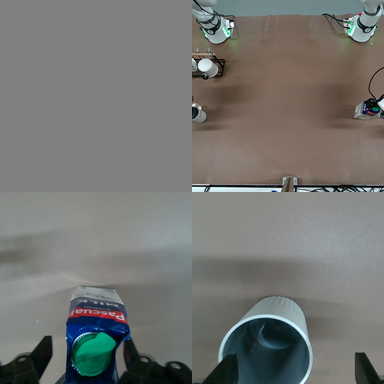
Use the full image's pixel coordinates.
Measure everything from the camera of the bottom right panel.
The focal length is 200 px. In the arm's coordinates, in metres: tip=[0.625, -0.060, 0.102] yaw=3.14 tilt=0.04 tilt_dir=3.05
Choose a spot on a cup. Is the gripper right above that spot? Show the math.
Cup: at (269, 353)
Going straight down, the gripper lands at: (297, 320)
Offset right in the image ≈ -0.035 m
Offset up in the image ≈ -0.036 m
Image right, in the arm's axes = (cos(yaw), sin(yaw)) = (cos(3.14), sin(3.14)) = (-1.000, 0.002)
Image up, in the arm's axes = (-sin(yaw), cos(yaw)) = (-0.002, -1.000)
Move = offset right * image right + offset up * image up = -0.035 * (-1.000, 0.002) + (-0.036) * (-0.002, -1.000) = (0.035, 0.036) m
Target = tip + move = (0.625, -0.060) + (0.035, 0.036) = (0.660, -0.024) m
Distance to move = sqrt(0.035^2 + 0.036^2) = 0.050 m
Lined up (within 0.02 m)? 0.050 >= 0.02, so no
